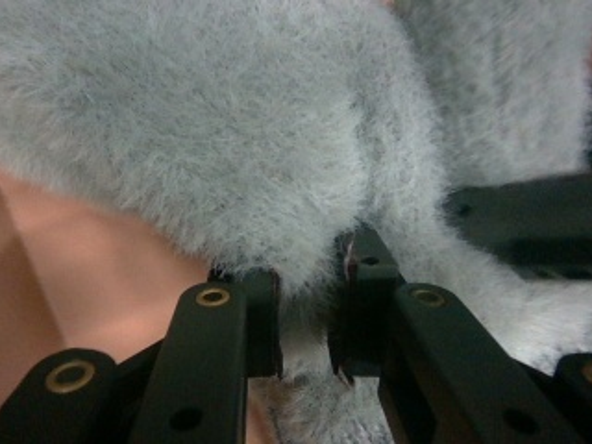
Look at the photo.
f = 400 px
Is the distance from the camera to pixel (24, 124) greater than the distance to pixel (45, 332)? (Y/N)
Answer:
N
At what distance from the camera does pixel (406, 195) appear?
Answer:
~106 mm
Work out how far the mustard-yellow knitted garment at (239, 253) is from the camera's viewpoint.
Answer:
not in this picture
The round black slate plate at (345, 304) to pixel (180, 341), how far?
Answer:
round black slate plate not visible
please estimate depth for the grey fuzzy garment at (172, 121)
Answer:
~89 mm
